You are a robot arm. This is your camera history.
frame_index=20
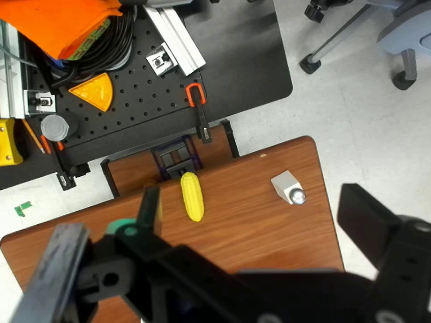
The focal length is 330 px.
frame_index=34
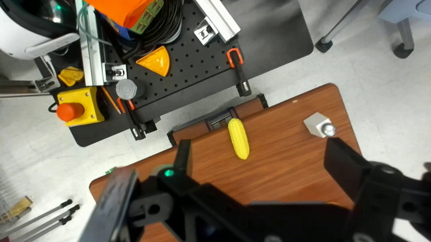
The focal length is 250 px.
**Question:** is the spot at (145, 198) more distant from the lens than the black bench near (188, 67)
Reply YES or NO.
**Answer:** NO

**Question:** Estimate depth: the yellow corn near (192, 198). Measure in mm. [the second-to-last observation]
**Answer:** 562mm

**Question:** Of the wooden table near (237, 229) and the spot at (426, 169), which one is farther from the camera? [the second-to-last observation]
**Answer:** The spot at (426, 169)

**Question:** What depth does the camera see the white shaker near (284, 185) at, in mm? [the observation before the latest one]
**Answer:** 561mm

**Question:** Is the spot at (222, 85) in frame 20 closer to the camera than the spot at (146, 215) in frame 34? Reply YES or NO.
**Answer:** NO

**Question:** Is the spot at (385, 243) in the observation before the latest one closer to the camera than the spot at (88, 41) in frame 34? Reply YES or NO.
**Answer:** YES

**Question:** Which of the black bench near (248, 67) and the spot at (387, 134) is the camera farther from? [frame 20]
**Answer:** The spot at (387, 134)

